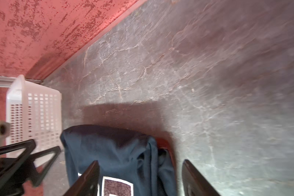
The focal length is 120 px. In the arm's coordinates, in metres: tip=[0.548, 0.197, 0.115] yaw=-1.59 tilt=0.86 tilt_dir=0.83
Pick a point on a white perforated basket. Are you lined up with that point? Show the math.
White perforated basket: pixel (35, 108)
Going straight down, the gripper lands at: (183, 141)
Gap right in the picture ≈ -0.386 m
Gap up in the picture ≈ 0.040 m
Picture right, in the arm's axes = (cos(yaw), sin(yaw)) = (cos(-1.59), sin(-1.59)) = (-0.019, -1.000)
Picture up, in the arm's axes = (-sin(yaw), cos(yaw)) = (1.000, -0.019)
Move = gap right × picture right + gap up × picture up = -0.386 × (-0.019, -1.000) + 0.040 × (1.000, -0.019) = (0.047, 0.385) m
New position = tip + move = (0.548, 0.197) + (0.047, 0.385) = (0.595, 0.582) m
Length of the move = √(0.047² + 0.385²) = 0.388 m
Lined up (within 0.02 m)? 0.388 ≥ 0.02, so no
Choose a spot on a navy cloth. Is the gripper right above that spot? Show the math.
Navy cloth: pixel (117, 154)
Going straight down, the gripper lands at: (183, 141)
Gap right in the picture ≈ -0.081 m
Gap up in the picture ≈ -0.022 m
Picture right, in the arm's axes = (cos(yaw), sin(yaw)) = (cos(-1.59), sin(-1.59)) = (-0.019, -1.000)
Picture up, in the arm's axes = (-sin(yaw), cos(yaw)) = (1.000, -0.019)
Move = gap right × picture right + gap up × picture up = -0.081 × (-0.019, -1.000) + (-0.022) × (1.000, -0.019) = (-0.020, 0.081) m
New position = tip + move = (0.548, 0.197) + (-0.020, 0.081) = (0.528, 0.278) m
Length of the move = √((-0.020)² + 0.081²) = 0.083 m
Lined up (within 0.02 m)? 0.083 ≥ 0.02, so no
